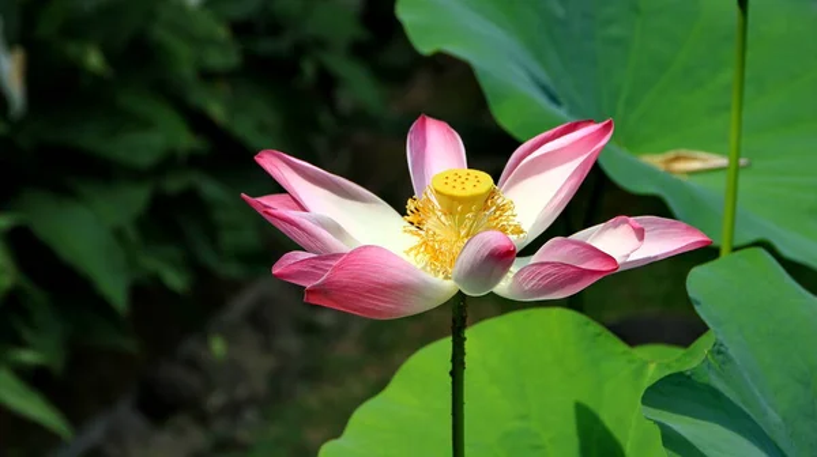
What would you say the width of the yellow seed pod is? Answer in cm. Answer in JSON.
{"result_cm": 2.6}
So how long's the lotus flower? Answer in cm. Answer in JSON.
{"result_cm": 20.2}
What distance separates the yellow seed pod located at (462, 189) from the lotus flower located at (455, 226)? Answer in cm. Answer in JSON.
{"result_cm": 3.2}
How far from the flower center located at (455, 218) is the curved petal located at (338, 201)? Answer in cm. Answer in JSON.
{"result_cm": 5.7}
